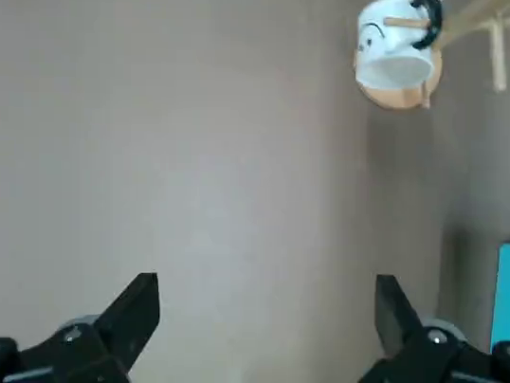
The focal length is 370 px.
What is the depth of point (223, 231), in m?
0.653
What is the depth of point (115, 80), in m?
0.633
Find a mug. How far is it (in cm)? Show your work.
Location: (393, 55)
Opposite edges: (358, 40), (431, 44)
Apparent span = sqrt((431 - 358)^2 + (44 - 40)^2) = 73 px
Actual span: about 9.1 cm
Distance from the camera = focal length * actual span / apparent span = 370 * 9.1 / 73 = 46.1 cm
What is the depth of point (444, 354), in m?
0.088
